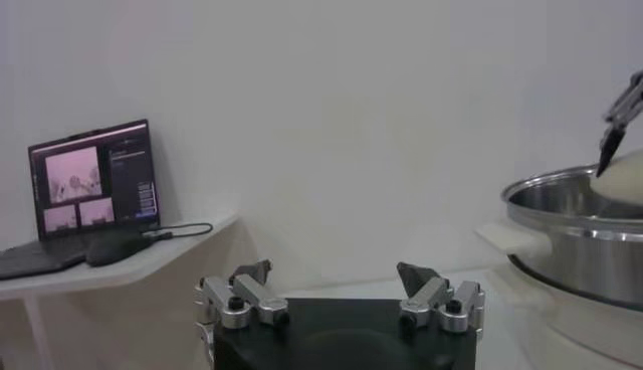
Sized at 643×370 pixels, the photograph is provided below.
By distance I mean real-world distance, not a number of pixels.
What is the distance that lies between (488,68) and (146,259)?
0.715 metres

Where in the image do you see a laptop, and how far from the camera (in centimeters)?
(92, 179), 81.7 centimeters

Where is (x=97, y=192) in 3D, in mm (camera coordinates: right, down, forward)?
(-559, 15, 814)

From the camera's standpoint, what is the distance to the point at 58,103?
2.800 ft

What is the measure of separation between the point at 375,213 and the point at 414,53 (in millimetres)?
344

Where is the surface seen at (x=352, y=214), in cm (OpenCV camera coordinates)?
(6.5, 6.3, 73.8)

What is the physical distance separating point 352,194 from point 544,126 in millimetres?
407

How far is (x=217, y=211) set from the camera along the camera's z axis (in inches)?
31.46

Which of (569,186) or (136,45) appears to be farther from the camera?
(136,45)

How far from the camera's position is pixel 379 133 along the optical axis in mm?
709

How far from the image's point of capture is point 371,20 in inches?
27.01

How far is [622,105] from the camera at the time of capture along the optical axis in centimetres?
39.0

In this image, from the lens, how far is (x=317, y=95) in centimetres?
72.5

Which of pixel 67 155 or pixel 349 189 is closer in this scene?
pixel 349 189

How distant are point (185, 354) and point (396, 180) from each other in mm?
705

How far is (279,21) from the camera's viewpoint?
722 millimetres

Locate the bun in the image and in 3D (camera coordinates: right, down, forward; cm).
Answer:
(625, 179), at (35.0, -0.8, 37.8)

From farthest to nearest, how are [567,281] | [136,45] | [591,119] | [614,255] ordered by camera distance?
1. [136,45]
2. [591,119]
3. [567,281]
4. [614,255]

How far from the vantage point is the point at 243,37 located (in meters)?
0.742
